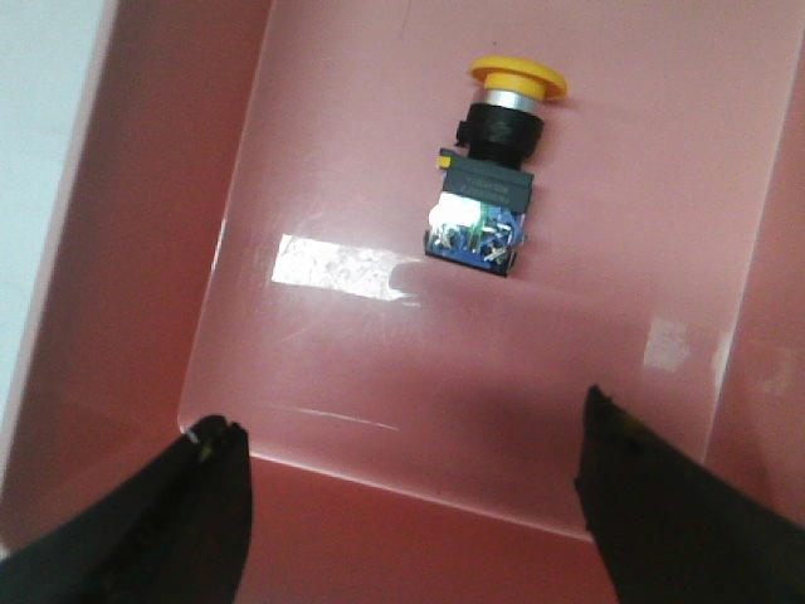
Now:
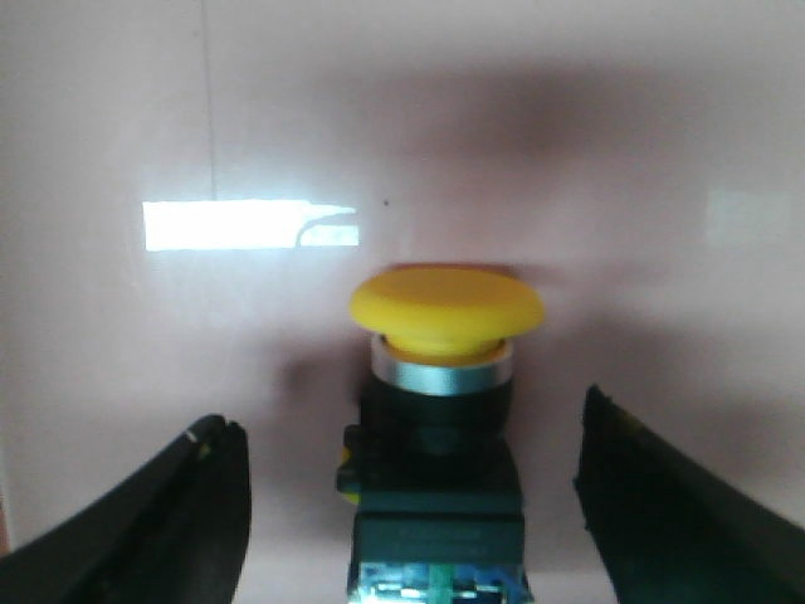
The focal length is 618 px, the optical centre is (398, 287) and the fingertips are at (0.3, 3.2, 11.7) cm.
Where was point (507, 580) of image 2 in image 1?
[514, 223]
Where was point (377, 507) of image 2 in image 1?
[459, 167]
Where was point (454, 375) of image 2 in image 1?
[517, 99]
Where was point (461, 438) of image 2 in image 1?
[512, 134]
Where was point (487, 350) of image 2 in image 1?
[535, 99]
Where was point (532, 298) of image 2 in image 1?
[562, 77]
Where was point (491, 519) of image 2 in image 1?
[515, 185]
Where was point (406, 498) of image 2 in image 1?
[474, 164]
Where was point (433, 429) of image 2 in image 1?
[498, 126]
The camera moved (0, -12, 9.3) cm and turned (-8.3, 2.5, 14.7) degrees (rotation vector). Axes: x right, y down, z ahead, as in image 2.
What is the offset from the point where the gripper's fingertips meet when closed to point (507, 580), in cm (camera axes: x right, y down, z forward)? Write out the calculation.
Match in image 1: (514, 223)
Lens distortion: small
Without the rotation = (514, 223) rotated by (8.3, -2.5, -14.7) degrees = (457, 107)
Shift in y = 107 - 580 = -473 px
Pixels from centre = 107 - 287 = -180 px
Depth = (focal length * move down - pixels from centre * move ahead) / shift = (618 * (-12) - (-180) * 9.3) / (-473) = (-7416 - (-1674)) / (-473) = -5742 / (-473) = 12.1 cm
Right of the camera = (x - centre x) * depth / focal length = (507 - 398) * 12.1 / 618 = 2.1 cm
Down from the camera = (y - centre y) * depth / focal length = (580 - 287) * 12.1 / 618 = 5.7 cm
From the fingertips = (right, down, depth) - fingertips = (2.1, 5.7, 12.1) - (0.3, 3.2, 11.7) = (1.8, 2.5, 0.4) cm
Between the fingers? no
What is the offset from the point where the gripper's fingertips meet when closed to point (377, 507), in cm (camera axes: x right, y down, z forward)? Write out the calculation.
Match in image 1: (459, 167)
Lens distortion: small
Without the rotation = (459, 167) rotated by (8.3, -2.5, -14.7) degrees = (389, 63)
Shift in y = 63 - 507 = -444 px
Pixels from centre = 63 - 287 = -224 px
Depth = (focal length * move down - pixels from centre * move ahead) / shift = (618 * (-12) - (-224) * 9.3) / (-444) = (-7416 - (-2083.2)) / (-444) = -5332.8 / (-444) = 12.0 cm
Right of the camera = (x - centre x) * depth / focal length = (377 - 398) * 12.0 / 618 = -0.4 cm
Down from the camera = (y - centre y) * depth / focal length = (507 - 287) * 12.0 / 618 = 4.3 cm
From the fingertips = (right, down, depth) - fingertips = (-0.4, 4.3, 12.0) - (0.3, 3.2, 11.7) = (-0.7, 1.1, 0.3) cm
Between the fingers? maybe
